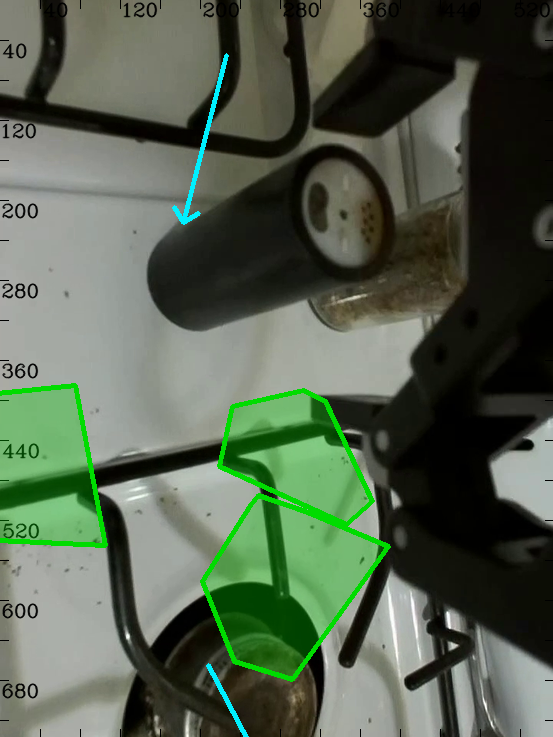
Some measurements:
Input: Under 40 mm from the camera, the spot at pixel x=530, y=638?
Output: no
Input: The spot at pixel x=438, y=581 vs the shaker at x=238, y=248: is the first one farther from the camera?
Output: no
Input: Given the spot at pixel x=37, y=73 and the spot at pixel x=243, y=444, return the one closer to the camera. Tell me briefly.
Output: The spot at pixel x=37, y=73, it seems.
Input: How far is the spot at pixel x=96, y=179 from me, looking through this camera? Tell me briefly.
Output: Roughly 206 mm.
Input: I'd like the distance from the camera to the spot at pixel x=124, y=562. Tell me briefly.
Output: 176 mm or so.
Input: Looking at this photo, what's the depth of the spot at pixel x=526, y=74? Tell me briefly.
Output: Approximately 74 mm.
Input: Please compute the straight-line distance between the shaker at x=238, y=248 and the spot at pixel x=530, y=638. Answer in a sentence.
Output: They're about 129 mm apart.
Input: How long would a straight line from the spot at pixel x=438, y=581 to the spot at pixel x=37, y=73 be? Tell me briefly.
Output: ~182 mm
